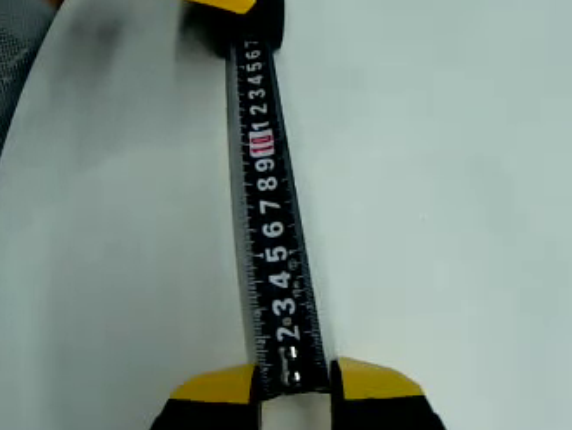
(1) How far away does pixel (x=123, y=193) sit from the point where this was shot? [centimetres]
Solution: roughly 16.9 cm
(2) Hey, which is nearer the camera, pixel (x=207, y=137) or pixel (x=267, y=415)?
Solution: pixel (x=267, y=415)
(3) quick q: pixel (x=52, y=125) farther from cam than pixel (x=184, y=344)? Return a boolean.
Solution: true
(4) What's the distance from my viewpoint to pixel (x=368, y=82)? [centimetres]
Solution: roughly 18.7 cm
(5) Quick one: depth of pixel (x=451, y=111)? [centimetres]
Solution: roughly 17.7 cm
